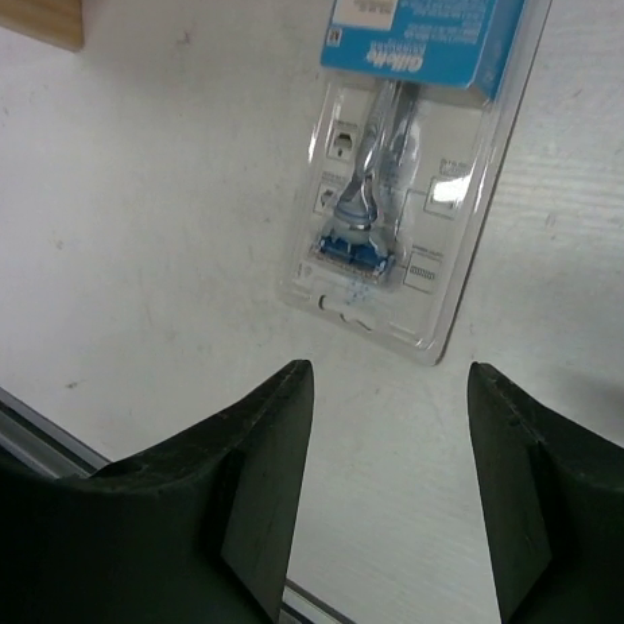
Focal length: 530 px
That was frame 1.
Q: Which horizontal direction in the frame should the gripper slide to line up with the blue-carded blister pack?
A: right
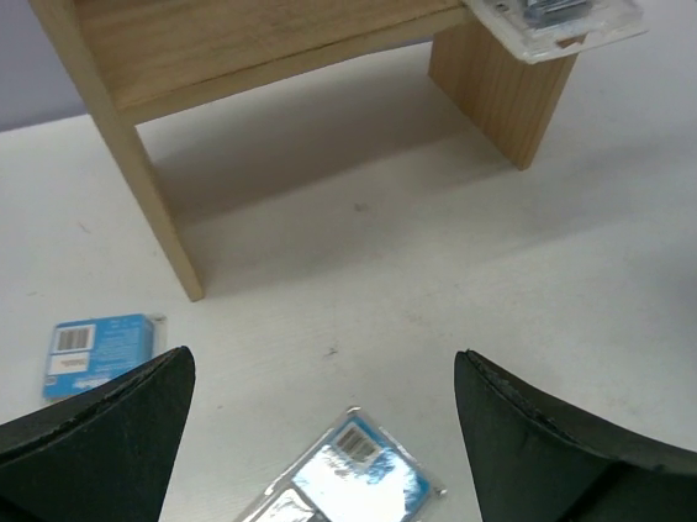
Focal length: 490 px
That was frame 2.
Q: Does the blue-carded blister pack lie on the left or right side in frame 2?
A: left
